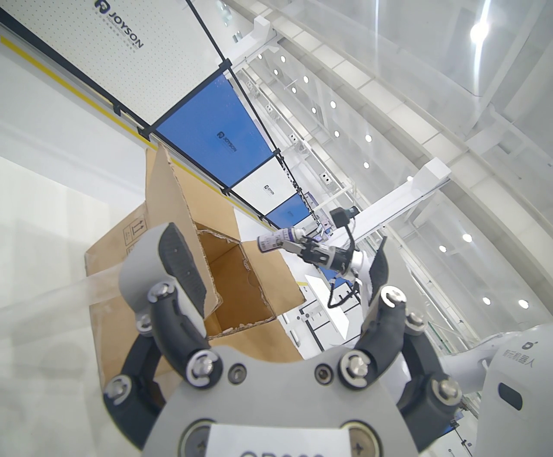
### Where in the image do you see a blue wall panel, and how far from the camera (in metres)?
(215,135), 2.44 m

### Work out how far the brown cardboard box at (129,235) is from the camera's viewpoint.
0.30 m

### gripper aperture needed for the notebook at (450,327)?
not in this picture

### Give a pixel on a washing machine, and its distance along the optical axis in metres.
not in view

